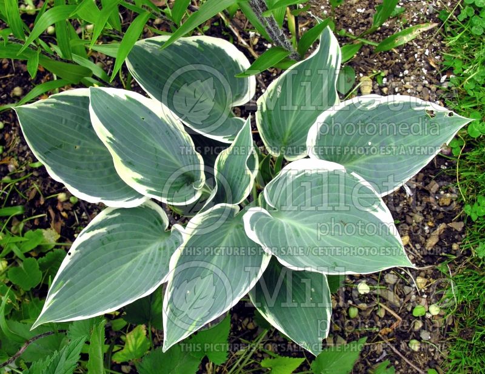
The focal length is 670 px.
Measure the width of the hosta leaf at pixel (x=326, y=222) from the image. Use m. 0.13 m
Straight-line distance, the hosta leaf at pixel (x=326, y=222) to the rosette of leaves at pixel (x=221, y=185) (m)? 0.15 m
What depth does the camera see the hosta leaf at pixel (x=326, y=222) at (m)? 0.78 m
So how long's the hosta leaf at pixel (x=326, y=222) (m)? 0.20 m
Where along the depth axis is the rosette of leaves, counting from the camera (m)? 0.86 m
